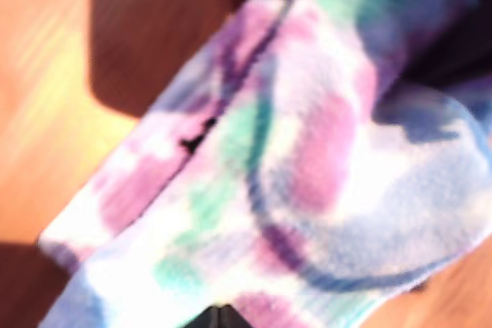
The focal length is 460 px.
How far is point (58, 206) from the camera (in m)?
0.12
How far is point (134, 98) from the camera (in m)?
0.13
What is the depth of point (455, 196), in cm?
12.1
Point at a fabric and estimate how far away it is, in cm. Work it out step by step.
Position in the image: (295, 182)
Opposite edges: (145, 116), (356, 327)
Size in the image = √((356 − 145)² + (327 − 116)²) = 298 px
Actual size ≈ 8.4 cm
Distance = focal length × actual size / size in the image = 460 × 8.4 / 298 = 13.0 cm
